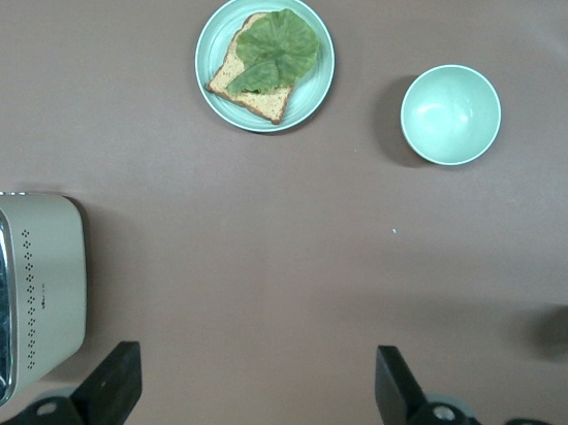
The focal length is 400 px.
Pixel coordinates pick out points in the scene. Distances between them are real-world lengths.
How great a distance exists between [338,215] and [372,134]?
0.425ft

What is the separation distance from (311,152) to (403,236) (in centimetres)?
18.7

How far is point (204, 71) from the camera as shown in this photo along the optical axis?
1.912ft

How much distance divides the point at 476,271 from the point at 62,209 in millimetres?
610

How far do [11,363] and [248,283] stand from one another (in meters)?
0.307

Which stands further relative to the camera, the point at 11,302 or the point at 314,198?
the point at 314,198

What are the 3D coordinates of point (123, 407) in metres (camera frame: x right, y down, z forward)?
(-0.055, 0.067, 0.136)

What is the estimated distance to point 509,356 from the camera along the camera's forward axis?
23.70 inches

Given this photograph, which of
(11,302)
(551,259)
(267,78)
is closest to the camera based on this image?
(11,302)

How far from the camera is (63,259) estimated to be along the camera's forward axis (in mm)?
540

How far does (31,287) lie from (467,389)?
623 mm

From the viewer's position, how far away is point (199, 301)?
61.1cm

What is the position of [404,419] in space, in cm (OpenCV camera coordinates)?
(3.5, 6.0, 11.4)

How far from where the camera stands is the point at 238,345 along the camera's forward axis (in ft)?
2.009

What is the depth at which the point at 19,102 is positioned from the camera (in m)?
0.603

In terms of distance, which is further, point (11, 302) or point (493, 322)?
point (493, 322)

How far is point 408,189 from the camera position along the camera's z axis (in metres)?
0.596

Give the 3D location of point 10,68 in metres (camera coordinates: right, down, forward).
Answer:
(-0.413, -0.218, 0.601)

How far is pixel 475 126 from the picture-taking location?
0.568m

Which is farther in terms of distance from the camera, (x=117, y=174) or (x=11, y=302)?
(x=117, y=174)

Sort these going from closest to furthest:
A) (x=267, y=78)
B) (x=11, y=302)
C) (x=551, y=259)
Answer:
(x=11, y=302), (x=267, y=78), (x=551, y=259)

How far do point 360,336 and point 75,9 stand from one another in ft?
2.143

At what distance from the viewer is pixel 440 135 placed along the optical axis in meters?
0.582
